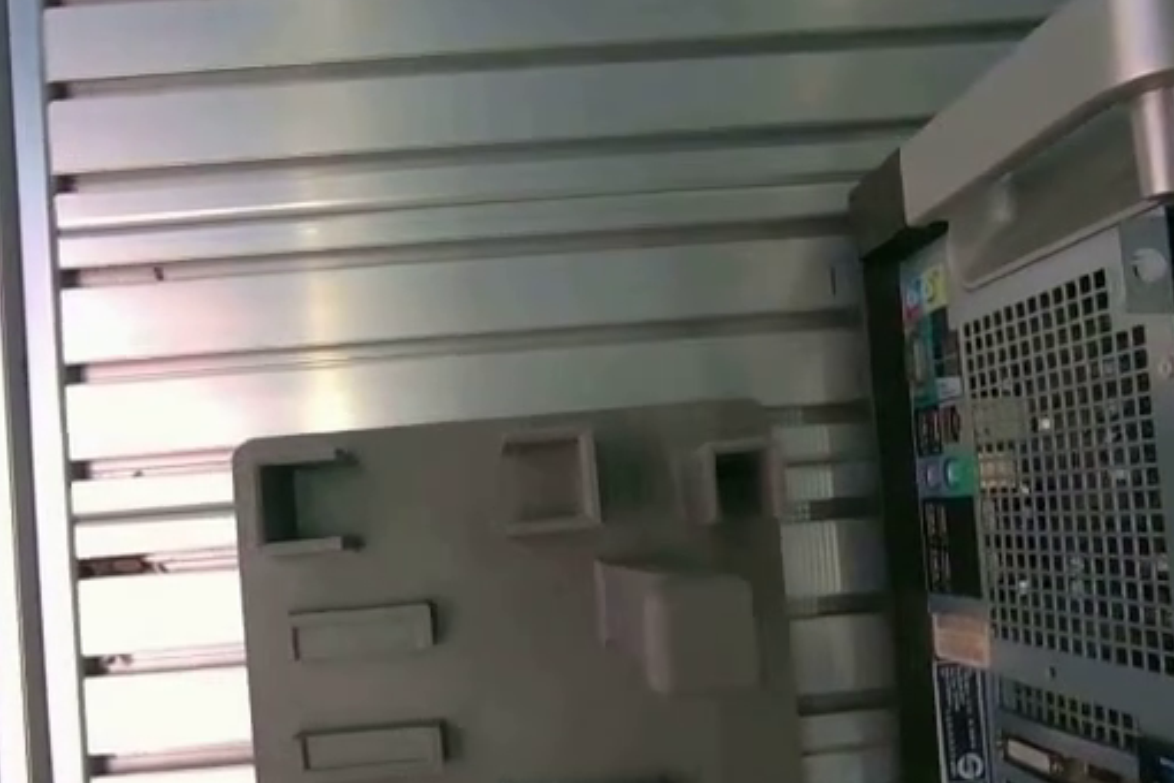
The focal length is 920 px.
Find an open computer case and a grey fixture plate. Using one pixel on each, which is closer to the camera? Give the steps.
Open computer case: pixel (1071, 378), depth ≈ 26.8 cm
Grey fixture plate: pixel (498, 680), depth ≈ 36.2 cm
Compare the depths: 26.8 < 36.2
Closer to the camera: open computer case
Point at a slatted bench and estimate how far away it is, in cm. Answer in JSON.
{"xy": [450, 173], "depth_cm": 37.7}
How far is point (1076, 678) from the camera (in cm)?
27.2
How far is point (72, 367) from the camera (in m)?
0.374
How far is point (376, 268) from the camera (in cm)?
37.5
